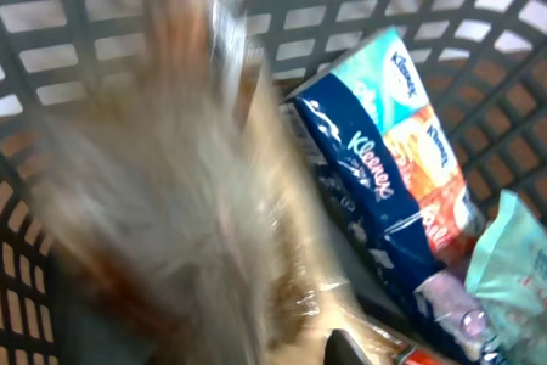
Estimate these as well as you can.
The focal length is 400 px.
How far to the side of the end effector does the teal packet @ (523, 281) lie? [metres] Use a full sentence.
Measured sideways from the fingers, the position of the teal packet @ (523, 281) is 0.174 m right.
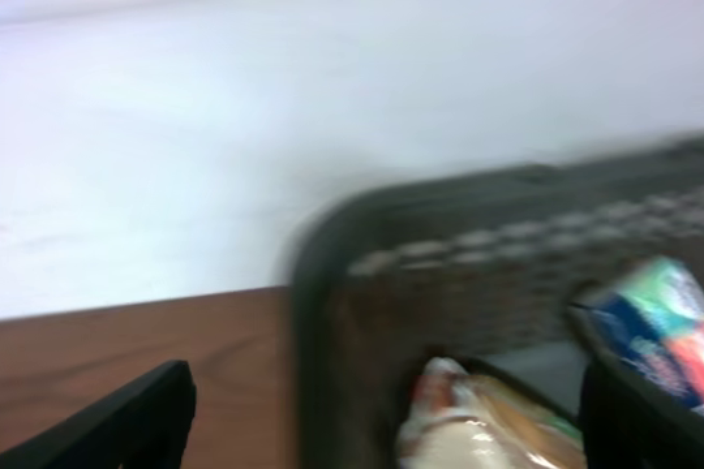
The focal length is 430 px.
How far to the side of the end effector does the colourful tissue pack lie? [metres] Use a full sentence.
Measured sideways from the fingers, the position of the colourful tissue pack is 0.223 m right.
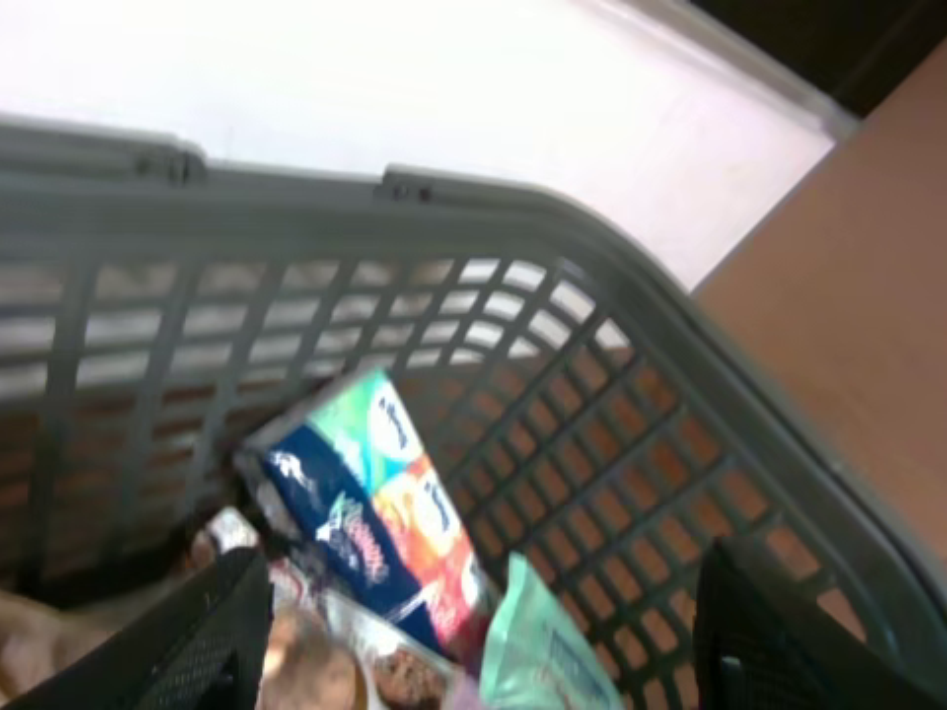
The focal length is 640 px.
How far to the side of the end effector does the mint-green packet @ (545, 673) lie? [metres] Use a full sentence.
Measured sideways from the fingers, the position of the mint-green packet @ (545, 673) is 0.051 m right.
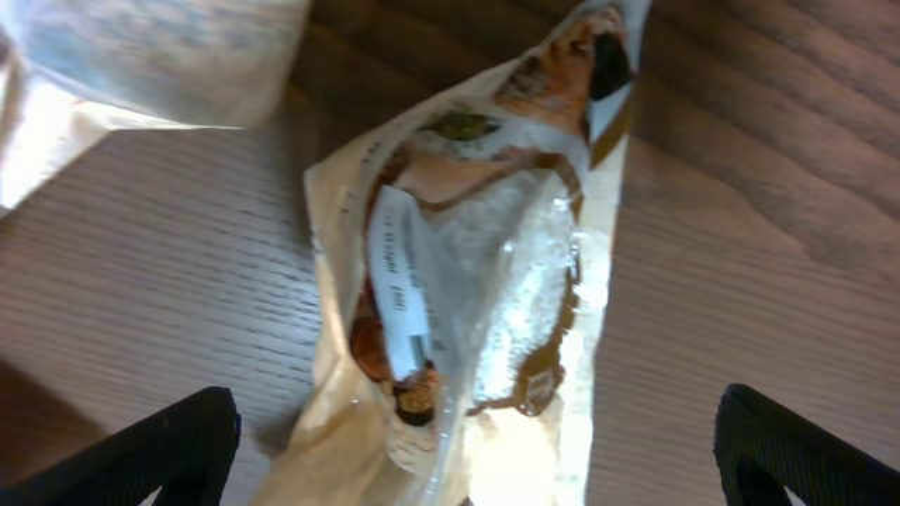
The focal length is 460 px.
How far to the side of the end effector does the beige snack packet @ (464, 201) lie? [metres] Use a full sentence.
Measured sideways from the fingers, the position of the beige snack packet @ (464, 201) is 0.003 m right.
